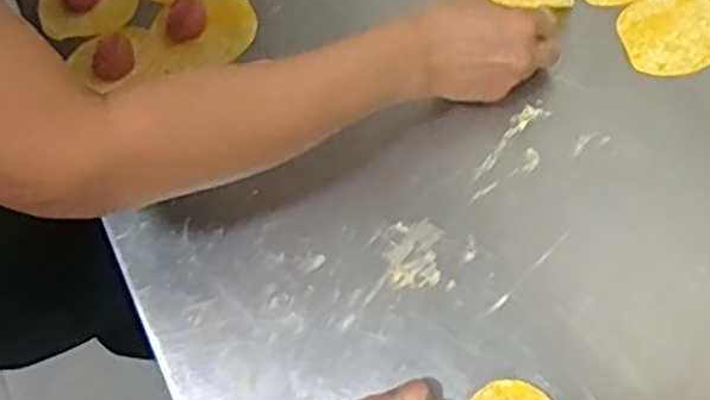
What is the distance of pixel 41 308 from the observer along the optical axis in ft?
2.58

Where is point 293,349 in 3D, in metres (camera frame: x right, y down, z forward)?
(-0.039, 0.098, 0.537)

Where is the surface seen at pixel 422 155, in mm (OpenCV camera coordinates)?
(51, -35, 576)

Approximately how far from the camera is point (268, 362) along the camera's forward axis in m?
0.54

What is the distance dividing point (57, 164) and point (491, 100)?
29.0cm

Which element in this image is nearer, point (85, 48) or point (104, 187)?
point (104, 187)

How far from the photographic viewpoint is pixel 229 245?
0.57 meters

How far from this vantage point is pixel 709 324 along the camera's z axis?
505 millimetres

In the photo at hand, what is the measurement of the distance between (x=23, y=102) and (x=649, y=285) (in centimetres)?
39.7

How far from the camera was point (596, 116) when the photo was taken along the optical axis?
56.6 centimetres

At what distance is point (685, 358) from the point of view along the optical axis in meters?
0.50

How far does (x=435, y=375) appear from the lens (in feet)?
1.70

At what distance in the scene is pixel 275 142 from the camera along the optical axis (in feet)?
1.53

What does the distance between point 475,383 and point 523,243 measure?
10.0 cm

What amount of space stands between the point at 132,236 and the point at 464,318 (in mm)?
249

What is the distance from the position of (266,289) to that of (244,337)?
0.04 meters

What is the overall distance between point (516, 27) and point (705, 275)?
21.2 centimetres

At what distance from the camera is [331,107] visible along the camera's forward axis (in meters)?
0.48

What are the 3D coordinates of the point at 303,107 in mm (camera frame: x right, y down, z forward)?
(-30, -56, 457)
